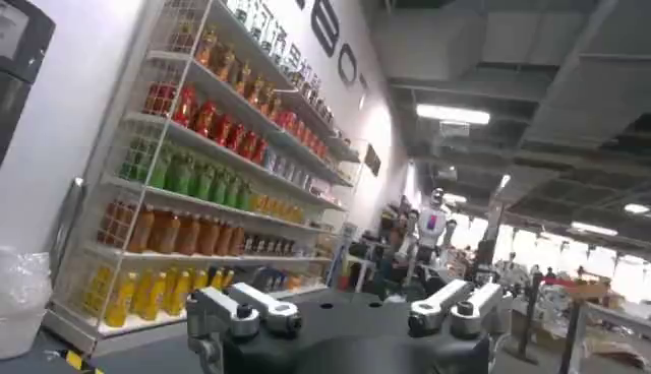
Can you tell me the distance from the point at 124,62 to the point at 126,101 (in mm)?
173

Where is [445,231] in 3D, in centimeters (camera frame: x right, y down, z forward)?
(133.4, 43.6, 388.0)

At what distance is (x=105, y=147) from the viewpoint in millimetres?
1442

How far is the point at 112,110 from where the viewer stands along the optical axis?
1455 mm

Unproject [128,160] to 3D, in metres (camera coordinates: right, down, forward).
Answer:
(-0.886, -0.147, 1.477)

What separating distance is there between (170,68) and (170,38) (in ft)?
0.528

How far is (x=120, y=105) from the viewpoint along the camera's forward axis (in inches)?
57.58

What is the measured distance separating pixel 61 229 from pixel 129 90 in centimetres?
64.5

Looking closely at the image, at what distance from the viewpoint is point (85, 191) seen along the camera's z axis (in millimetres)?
1407

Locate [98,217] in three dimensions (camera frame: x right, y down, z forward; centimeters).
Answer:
(-99.0, 10.6, 143.0)

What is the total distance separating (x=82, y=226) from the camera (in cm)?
140.6

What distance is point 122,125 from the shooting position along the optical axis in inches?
57.90

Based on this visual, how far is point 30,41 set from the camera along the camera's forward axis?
1.830 ft

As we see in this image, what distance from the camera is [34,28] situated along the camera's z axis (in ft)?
1.833

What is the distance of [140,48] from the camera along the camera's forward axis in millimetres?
1503

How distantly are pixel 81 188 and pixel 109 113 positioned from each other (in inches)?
13.42
